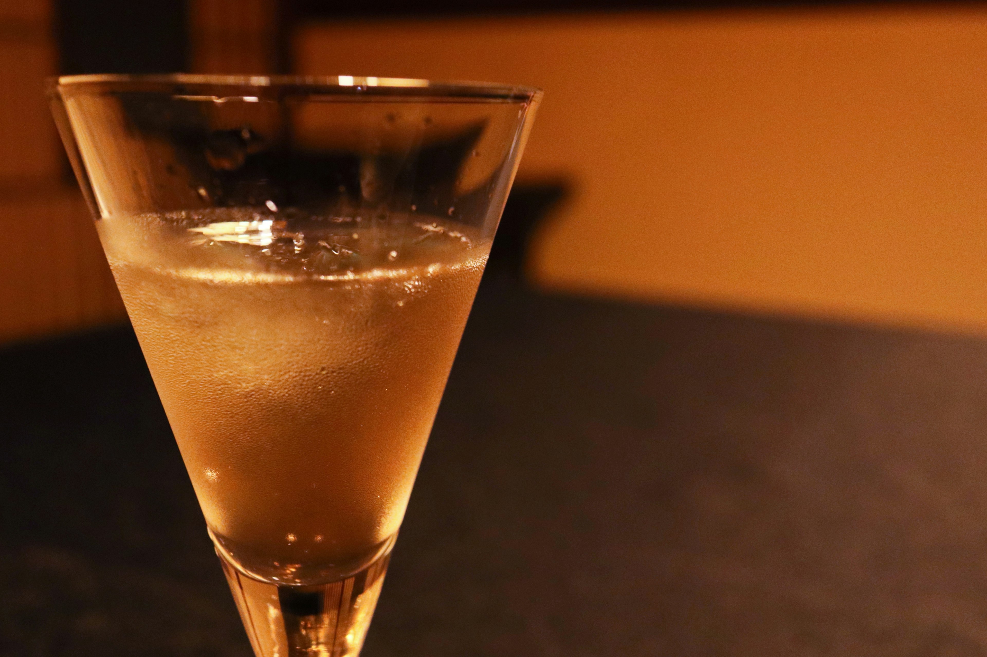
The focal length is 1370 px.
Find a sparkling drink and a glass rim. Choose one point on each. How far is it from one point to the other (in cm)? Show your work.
Sparkling drink: pixel (297, 369), depth ~ 21.4 cm
Glass rim: pixel (292, 85), depth ~ 20.5 cm
Gap in the image plane ~ 4.3 cm
Depth gap = 21.4 - 20.5 = 0.9 cm
Distance = sqrt(gap in the image plane**2 + depth gap**2) = sqrt(4.3**2 + 0.9**2) = 4.4 cm
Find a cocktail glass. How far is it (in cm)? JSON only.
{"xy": [298, 304], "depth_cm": 21.0}
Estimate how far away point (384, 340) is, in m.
0.217
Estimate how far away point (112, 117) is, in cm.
20.9
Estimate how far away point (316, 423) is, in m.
0.217
